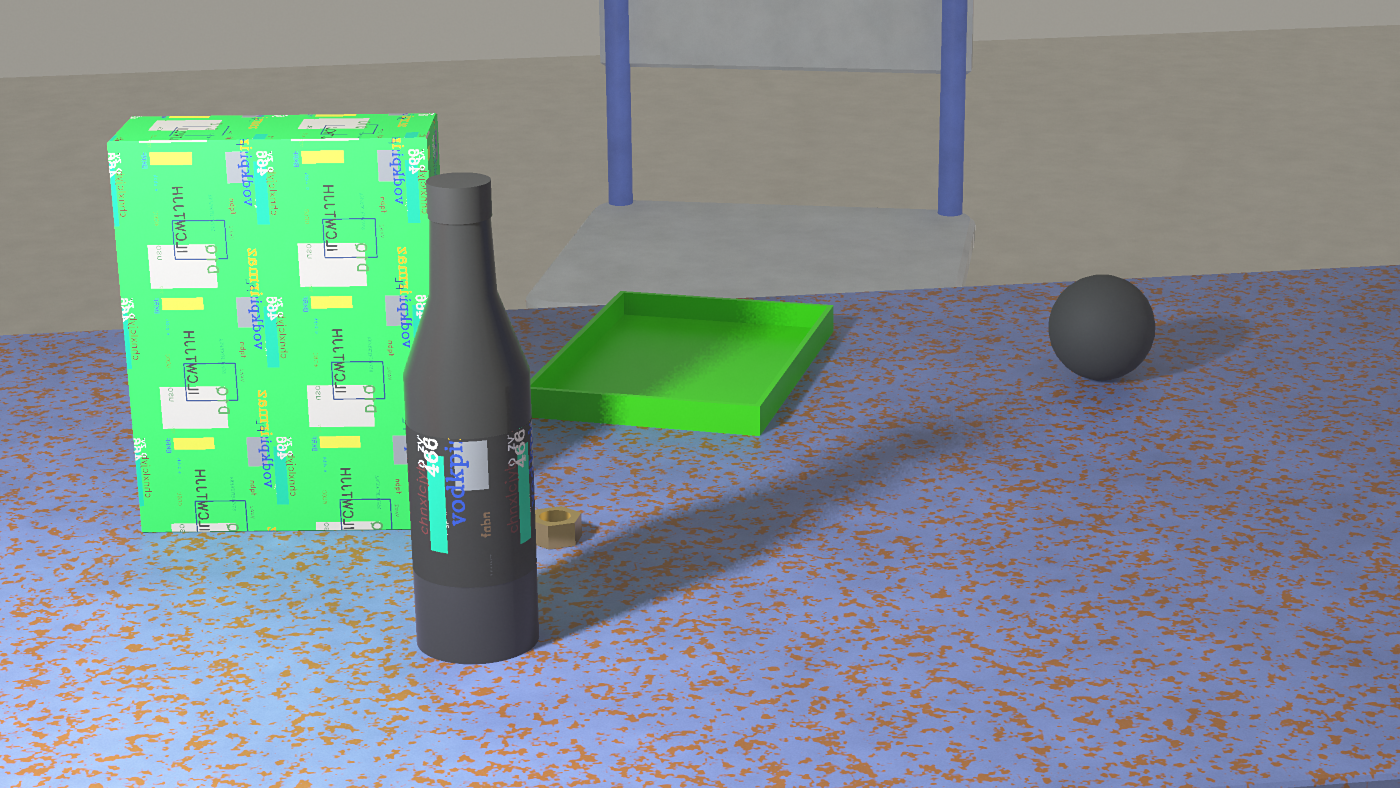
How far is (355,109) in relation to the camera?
5496 mm

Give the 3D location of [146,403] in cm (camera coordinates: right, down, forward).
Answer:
(-29.5, 0.5, 134.6)

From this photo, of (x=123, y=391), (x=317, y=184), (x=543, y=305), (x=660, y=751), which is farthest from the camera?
(x=543, y=305)

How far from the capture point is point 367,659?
1215 millimetres

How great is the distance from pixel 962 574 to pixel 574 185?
359.5 centimetres

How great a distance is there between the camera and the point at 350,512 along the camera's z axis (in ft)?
4.48

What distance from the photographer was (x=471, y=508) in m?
1.18

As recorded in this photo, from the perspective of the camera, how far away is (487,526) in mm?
1187

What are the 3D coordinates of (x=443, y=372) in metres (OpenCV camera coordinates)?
(-0.118, -0.010, 1.165)

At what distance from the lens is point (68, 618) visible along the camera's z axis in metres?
1.26

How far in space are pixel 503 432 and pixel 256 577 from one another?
0.21 metres

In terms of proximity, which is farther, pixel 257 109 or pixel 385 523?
pixel 257 109

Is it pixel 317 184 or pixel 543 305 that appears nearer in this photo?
pixel 317 184

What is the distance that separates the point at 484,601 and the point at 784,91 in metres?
4.50

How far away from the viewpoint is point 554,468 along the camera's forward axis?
4.783 feet

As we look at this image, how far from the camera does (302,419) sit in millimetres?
1349

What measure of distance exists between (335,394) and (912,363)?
0.44 metres
